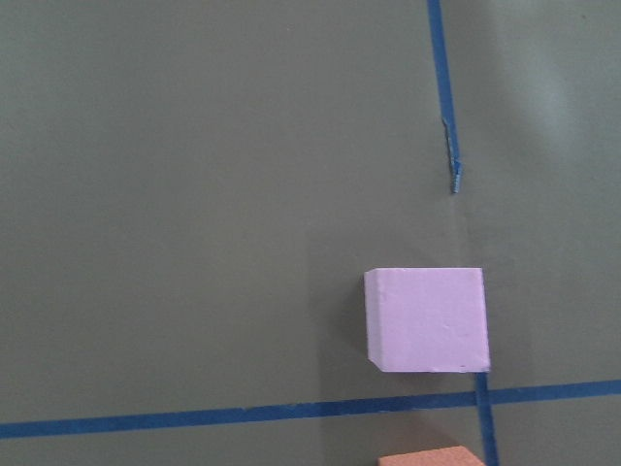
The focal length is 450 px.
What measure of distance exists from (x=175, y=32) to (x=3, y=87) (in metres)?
0.137

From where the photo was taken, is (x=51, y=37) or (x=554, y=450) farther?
(x=51, y=37)

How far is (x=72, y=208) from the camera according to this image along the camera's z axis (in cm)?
32.8

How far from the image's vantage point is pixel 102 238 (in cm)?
32.5

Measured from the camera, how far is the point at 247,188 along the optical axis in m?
0.332

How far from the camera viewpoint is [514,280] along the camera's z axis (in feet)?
1.071

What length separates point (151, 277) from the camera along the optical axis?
0.322m

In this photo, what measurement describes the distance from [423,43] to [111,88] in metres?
0.242

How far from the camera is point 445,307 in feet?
0.867

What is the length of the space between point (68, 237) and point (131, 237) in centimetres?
4.5

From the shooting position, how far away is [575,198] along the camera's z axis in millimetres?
335

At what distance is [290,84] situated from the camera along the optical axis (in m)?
0.344

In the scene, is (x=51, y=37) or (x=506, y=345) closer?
(x=506, y=345)

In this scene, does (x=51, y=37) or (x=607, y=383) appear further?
(x=51, y=37)

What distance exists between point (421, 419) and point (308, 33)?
0.298 m

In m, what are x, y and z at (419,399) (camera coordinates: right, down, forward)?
(0.076, 0.115, 0.313)

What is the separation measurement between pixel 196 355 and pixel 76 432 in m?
0.095

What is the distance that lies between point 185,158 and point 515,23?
278 mm

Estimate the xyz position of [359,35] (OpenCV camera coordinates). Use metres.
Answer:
(0.038, -0.155, 0.350)

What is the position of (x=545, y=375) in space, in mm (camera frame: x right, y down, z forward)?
(166, 99, 317)

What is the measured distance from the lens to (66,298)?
1.047 feet
